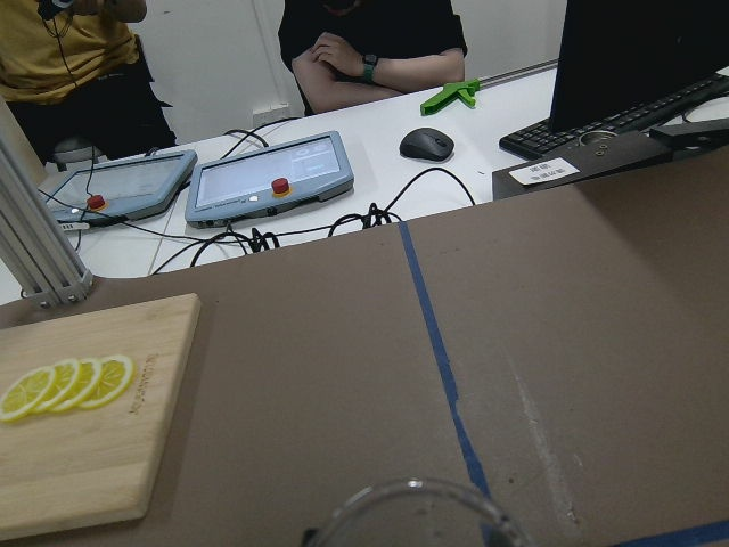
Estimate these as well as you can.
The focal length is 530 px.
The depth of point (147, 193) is 992 mm.
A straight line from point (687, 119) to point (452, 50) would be 617 mm long.
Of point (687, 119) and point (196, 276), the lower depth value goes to point (196, 276).
